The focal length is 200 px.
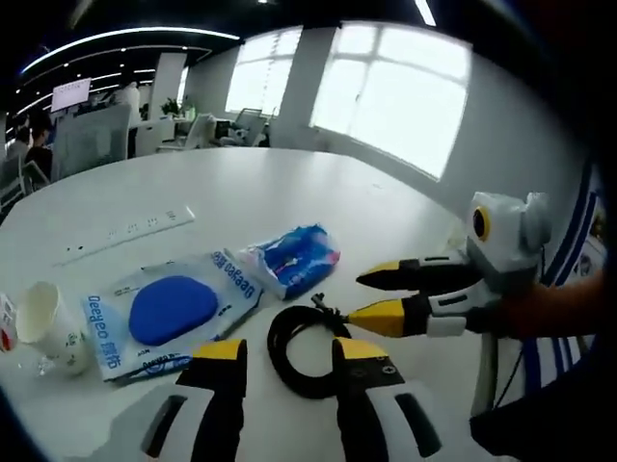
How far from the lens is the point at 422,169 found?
1616mm

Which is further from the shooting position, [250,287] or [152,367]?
[250,287]

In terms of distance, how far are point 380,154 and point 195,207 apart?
6.547 feet

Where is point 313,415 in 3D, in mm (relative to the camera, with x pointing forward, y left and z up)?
(144, -12, -165)

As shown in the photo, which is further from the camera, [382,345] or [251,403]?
[382,345]

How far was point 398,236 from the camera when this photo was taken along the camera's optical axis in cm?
45.8

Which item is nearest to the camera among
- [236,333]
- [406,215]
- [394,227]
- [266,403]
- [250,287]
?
[266,403]

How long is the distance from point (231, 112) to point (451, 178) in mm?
3797

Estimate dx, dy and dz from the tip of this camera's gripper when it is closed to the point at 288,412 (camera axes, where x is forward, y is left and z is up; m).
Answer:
(0.019, 0.009, -0.109)

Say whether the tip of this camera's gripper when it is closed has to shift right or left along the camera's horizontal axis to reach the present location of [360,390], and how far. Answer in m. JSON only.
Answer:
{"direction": "right", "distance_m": 0.025}

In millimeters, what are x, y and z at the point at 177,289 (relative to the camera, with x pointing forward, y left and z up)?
(211, 149, -56)

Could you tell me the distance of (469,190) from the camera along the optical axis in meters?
1.298

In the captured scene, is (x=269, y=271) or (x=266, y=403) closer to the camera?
(x=266, y=403)

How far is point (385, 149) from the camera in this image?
6.024ft

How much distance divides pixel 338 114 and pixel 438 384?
8.371 feet

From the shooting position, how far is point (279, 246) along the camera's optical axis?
0.927 feet

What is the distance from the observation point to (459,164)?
1.297 m

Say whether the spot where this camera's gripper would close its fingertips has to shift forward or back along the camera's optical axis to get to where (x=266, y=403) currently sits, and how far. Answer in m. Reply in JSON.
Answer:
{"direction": "forward", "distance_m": 0.023}

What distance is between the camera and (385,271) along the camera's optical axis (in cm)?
19.1

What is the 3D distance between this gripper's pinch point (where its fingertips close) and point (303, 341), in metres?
0.106

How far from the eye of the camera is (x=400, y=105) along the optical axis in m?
1.521

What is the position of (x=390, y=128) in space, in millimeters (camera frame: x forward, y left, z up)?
(1705, -918, 1172)

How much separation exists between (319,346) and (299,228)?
17.2 centimetres

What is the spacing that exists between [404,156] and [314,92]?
54.40 inches

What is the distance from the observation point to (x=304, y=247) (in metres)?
0.303

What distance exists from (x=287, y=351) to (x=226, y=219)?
0.259 m

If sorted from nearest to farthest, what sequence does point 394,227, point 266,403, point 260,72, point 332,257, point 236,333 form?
point 266,403
point 236,333
point 332,257
point 394,227
point 260,72
